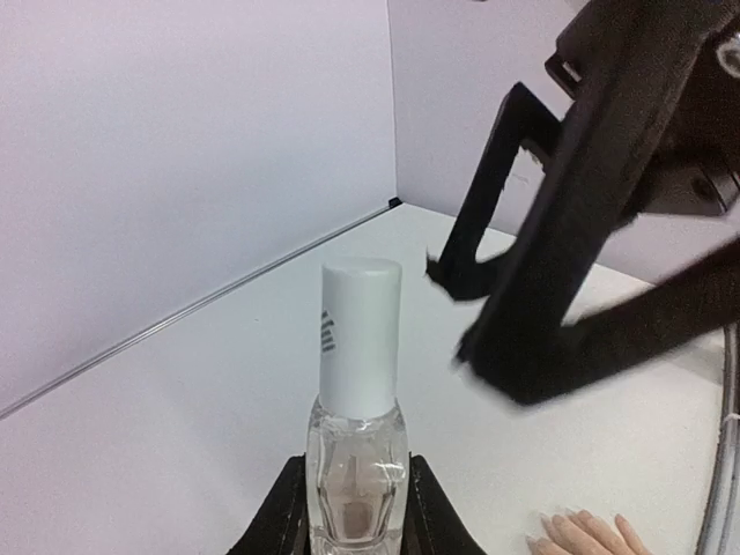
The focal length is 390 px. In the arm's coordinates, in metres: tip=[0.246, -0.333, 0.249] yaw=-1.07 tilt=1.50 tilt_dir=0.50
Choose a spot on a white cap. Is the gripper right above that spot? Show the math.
White cap: pixel (361, 286)
Spot straight below the gripper: (361, 469)
Offset right in the image ≈ 0.002 m
Offset up in the image ≈ 0.002 m
Image right, in the arm's axes = (cos(yaw), sin(yaw)) = (cos(-1.07), sin(-1.07)) = (0.480, -0.877)
Image up, in the arm's axes = (-sin(yaw), cos(yaw)) = (0.877, 0.480)
Move = offset right × image right + offset up × image up = 0.002 × (0.480, -0.877) + 0.002 × (0.877, 0.480) = (0.003, -0.001) m
New position = tip + move = (0.246, -0.333) + (0.003, -0.001) = (0.249, -0.334) m
Distance to move = √(0.003² + (-0.001)²) = 0.003 m
Lined up (within 0.02 m)? 0.003 < 0.02, so yes
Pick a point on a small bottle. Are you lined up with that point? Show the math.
Small bottle: pixel (359, 445)
Spot straight below the gripper: (361, 469)
Offset right in the image ≈ 0.001 m
Offset up in the image ≈ -0.011 m, ignoring height (the point only appears above the landing spot because of the viewpoint)
Image right, in the arm's axes = (cos(yaw), sin(yaw)) = (cos(-1.07), sin(-1.07)) = (0.480, -0.877)
Image up, in the arm's axes = (-sin(yaw), cos(yaw)) = (0.877, 0.480)
Move = offset right × image right + offset up × image up = 0.001 × (0.480, -0.877) + (-0.011) × (0.877, 0.480) = (-0.009, -0.006) m
New position = tip + move = (0.246, -0.333) + (-0.009, -0.006) = (0.237, -0.339) m
Distance to move = √((-0.009)² + (-0.006)²) = 0.011 m
Lined up (within 0.02 m)? 0.011 < 0.02, so yes
